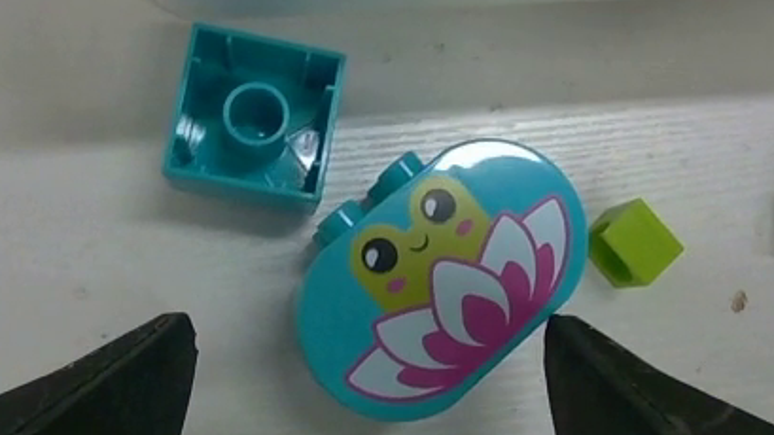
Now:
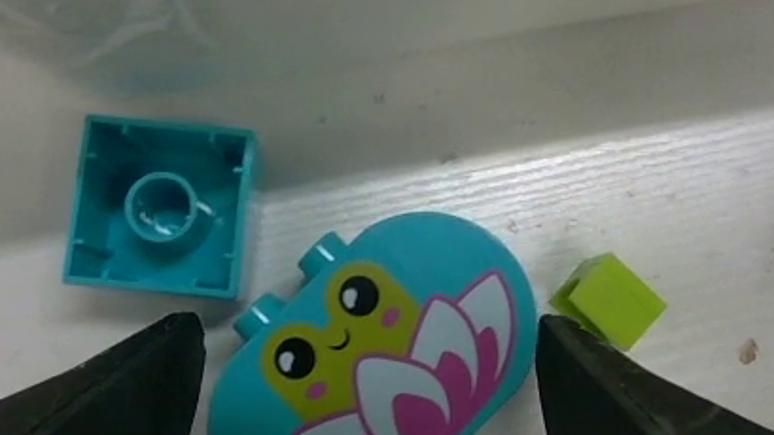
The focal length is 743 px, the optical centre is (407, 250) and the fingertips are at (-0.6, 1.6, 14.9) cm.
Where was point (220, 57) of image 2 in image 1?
out of view
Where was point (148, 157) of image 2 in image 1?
[233, 73]
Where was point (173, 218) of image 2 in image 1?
[258, 128]
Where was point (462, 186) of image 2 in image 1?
[507, 132]
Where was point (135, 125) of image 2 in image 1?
[238, 37]
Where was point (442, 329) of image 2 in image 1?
[508, 242]
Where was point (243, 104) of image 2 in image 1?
[320, 36]
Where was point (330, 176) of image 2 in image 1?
[390, 111]
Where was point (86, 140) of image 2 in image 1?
[192, 45]
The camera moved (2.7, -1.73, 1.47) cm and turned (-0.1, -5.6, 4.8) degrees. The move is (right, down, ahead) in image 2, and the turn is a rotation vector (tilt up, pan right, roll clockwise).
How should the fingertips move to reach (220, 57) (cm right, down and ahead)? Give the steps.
Same point in image 1: out of view, so can't triangulate
Estimated depth ≈ 13.9 cm
Right of the camera = (x - centre x) × depth / focal length = (220 - 407) × 13.9 / 743 = -3.5 cm
Down from the camera = (y - centre y) × depth / focal length = (57 - 250) × 13.9 / 743 = -3.6 cm
From the fingertips = (right, down, depth) - fingertips = (-3.5, -3.6, 13.9) - (-0.6, 1.6, 14.9) = (-2.9, -5.2, -1.0) cm
Would closing now pinch that exact spot? no
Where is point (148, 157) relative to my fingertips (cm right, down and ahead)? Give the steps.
Same point in image 1: (233, 73)
Lens distortion: small
With the camera's turn undone = (233, 73) rotated by (0.1, 5.6, -4.8) degrees = (294, 87)
Disparity in x = 294 - 148 = 146 px
Pixels from centre = 294 - 407 = -113 px
Depth = (focal length × move right - pixels from centre × move ahead) / disparity = (743 × 2.7 - (-113) × 1.47) / 146 = (2006.1 - (-166.11)) / 146 = 2172.21 / 146 = 14.9 cm
Right of the camera = (x - centre x) × depth / focal length = (148 - 407) × 14.9 / 743 = -5.2 cm
Down from the camera = (y - centre y) × depth / focal length = (157 - 250) × 14.9 / 743 = -1.9 cm
From the fingertips = (right, down, depth) - fingertips = (-5.2, -1.9, 14.9) - (-0.6, 1.6, 14.9) = (-4.6, -3.5, 0.0) cm
Would closing now pinch that exact spot? no
